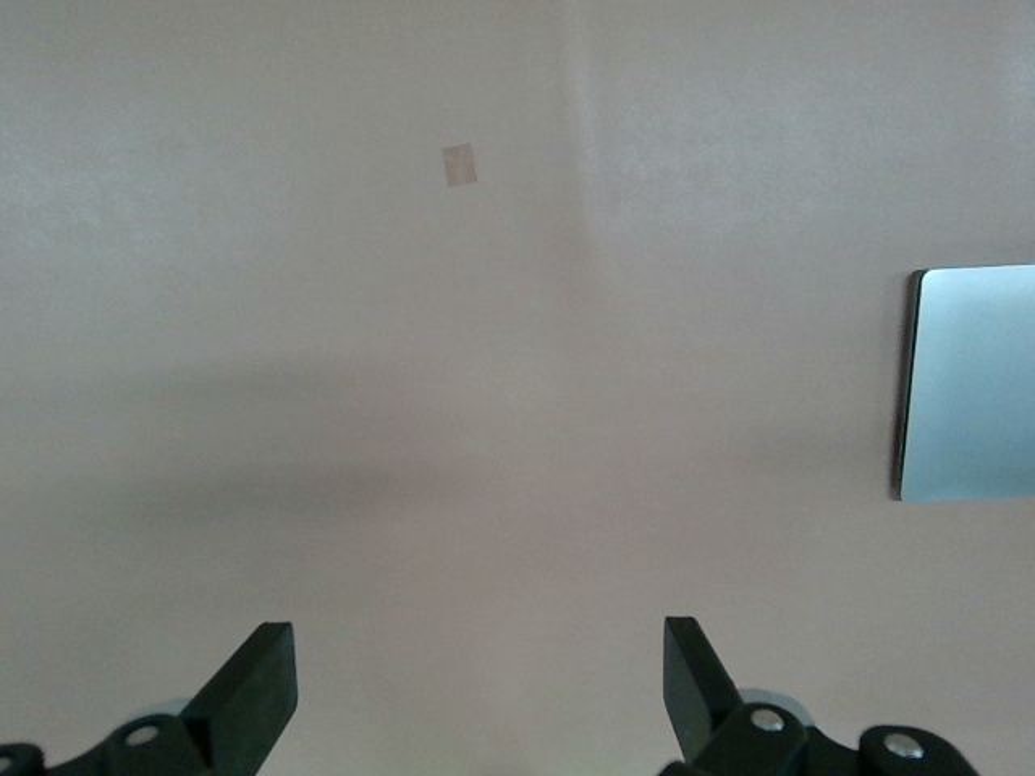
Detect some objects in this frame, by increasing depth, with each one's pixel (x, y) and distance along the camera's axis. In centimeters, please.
1. beige square sticker: [460, 165]; 49.6 cm
2. silver laptop: [967, 432]; 55.9 cm

